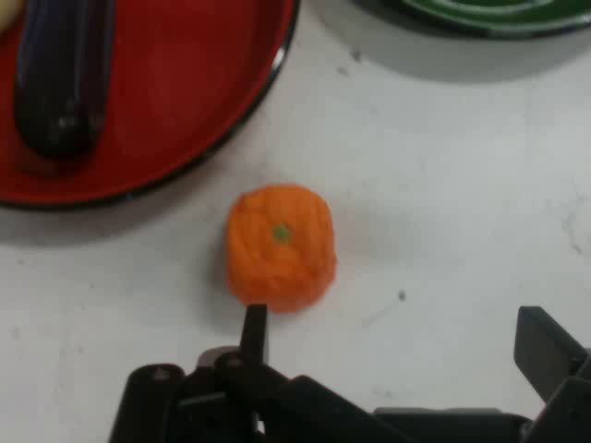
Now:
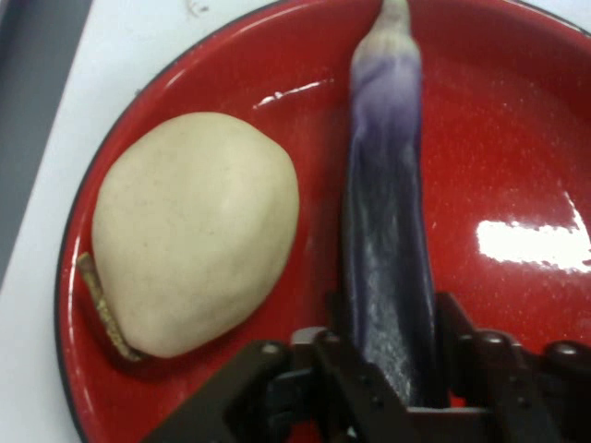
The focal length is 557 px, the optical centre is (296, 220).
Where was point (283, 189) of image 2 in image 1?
out of view
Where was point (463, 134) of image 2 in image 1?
out of view
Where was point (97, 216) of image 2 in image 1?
out of view
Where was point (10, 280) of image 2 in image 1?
out of view
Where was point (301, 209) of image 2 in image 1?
out of view
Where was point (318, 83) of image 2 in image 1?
out of view
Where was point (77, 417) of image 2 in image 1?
out of view
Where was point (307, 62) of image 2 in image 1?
out of view
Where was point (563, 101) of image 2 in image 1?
out of view
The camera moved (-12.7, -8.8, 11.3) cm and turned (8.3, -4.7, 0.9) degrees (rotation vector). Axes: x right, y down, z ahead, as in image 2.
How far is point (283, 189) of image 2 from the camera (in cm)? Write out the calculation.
Match in image 1: out of view, so can't triangulate
Estimated depth ≈ 20.5 cm
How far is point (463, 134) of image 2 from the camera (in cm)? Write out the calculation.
Match in image 1: out of view, so can't triangulate
Estimated depth ≈ 24.9 cm
